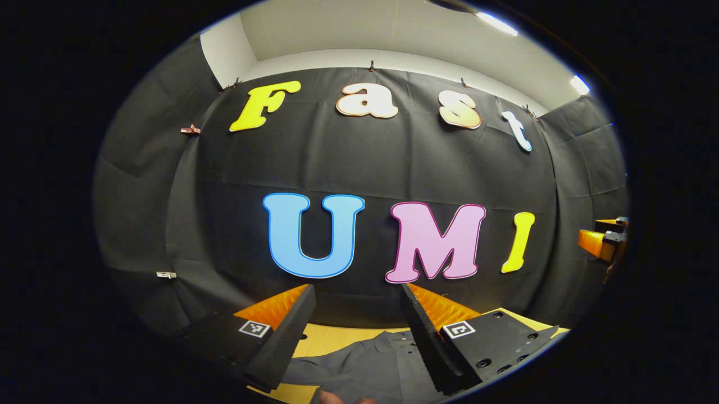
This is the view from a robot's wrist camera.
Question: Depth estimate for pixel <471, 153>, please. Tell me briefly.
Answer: About 56.5 cm from the camera.

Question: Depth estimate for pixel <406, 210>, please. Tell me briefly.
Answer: About 54.3 cm from the camera.

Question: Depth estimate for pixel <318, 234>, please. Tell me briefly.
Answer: About 54.5 cm from the camera.

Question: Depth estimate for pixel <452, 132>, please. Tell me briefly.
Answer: About 57.3 cm from the camera.

